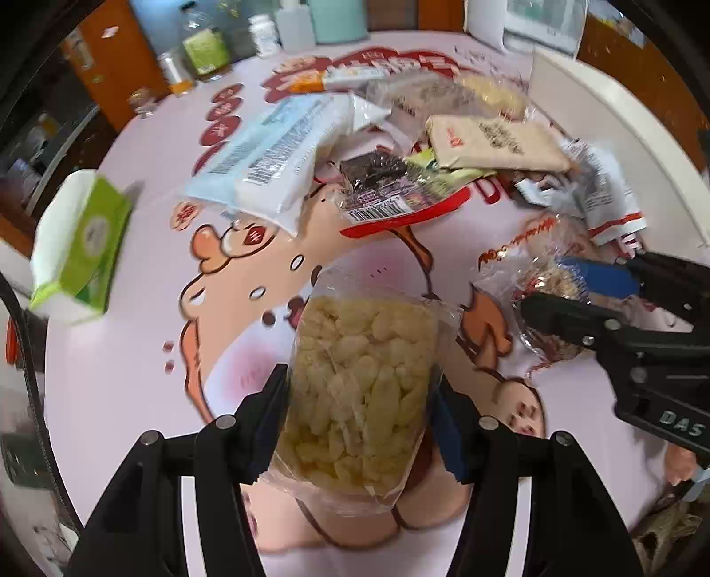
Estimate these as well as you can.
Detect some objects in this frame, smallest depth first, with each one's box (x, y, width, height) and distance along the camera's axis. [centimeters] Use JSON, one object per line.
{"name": "white snack wrapper", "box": [185, 94, 205, 142], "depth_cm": 15.9}
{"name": "beige snack packet", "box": [427, 115, 145, 57], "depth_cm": 16.5}

